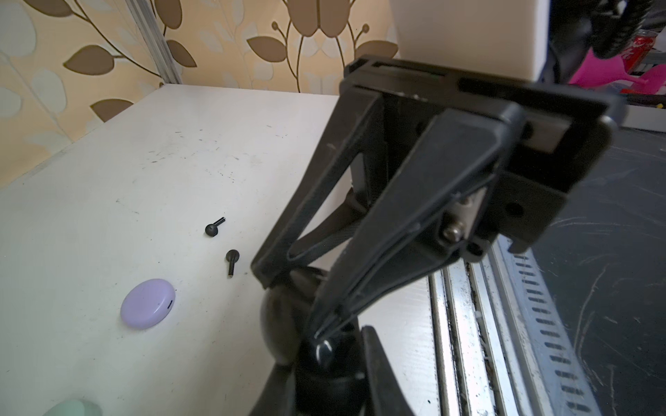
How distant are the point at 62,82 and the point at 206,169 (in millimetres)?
387

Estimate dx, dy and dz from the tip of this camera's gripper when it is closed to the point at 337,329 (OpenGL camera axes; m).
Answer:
(0.002, 0.016, 0.022)

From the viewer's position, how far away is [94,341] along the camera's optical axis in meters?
0.24

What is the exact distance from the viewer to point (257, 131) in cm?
50.2

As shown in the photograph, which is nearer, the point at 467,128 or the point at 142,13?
the point at 467,128

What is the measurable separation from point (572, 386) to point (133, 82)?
3.197ft

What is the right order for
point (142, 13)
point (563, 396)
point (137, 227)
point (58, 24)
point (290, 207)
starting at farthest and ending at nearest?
point (142, 13) > point (58, 24) > point (137, 227) > point (563, 396) > point (290, 207)

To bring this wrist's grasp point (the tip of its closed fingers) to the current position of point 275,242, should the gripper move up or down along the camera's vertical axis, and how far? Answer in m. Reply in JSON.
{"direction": "up", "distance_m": 0.039}

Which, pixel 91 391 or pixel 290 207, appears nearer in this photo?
pixel 290 207

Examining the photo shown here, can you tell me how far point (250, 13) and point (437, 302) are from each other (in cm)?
72.1

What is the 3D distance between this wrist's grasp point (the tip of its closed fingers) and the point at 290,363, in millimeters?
34

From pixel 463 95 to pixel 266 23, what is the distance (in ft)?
2.26

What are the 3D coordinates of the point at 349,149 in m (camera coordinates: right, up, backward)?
(0.007, 0.021, -0.091)

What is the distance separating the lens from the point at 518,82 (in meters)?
0.08

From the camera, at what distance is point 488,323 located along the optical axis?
0.24m

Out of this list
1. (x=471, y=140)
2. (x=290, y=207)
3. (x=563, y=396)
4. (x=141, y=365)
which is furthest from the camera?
(x=141, y=365)

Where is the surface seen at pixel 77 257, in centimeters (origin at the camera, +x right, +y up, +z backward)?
(-34.0, -6.2, -30.8)

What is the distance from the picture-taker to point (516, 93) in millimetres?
76

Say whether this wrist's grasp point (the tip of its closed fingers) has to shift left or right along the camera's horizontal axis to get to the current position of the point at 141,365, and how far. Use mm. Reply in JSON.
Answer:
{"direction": "left", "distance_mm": 187}

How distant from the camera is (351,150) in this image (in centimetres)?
9.2

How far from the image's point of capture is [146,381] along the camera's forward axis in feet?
0.72

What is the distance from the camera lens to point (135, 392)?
213mm

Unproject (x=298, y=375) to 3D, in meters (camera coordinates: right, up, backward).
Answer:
(-0.009, -0.042, -0.062)

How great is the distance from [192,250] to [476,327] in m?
0.35

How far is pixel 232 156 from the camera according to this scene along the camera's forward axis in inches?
17.50

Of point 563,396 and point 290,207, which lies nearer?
point 290,207

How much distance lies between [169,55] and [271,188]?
626 millimetres
